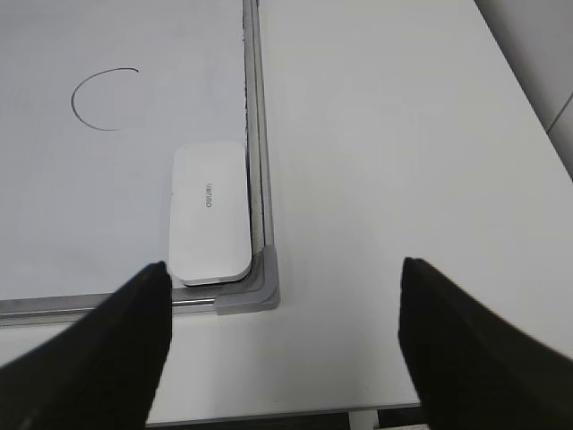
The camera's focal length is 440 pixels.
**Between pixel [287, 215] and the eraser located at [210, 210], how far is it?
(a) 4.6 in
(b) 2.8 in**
b

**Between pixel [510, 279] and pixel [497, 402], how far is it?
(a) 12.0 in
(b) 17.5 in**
a

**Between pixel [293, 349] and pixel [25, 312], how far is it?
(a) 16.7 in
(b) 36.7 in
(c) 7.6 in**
c

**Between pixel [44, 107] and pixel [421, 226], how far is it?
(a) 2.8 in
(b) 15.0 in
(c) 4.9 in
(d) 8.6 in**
b

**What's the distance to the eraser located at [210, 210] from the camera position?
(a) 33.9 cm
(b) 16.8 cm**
a

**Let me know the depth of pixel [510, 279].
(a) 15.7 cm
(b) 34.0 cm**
b

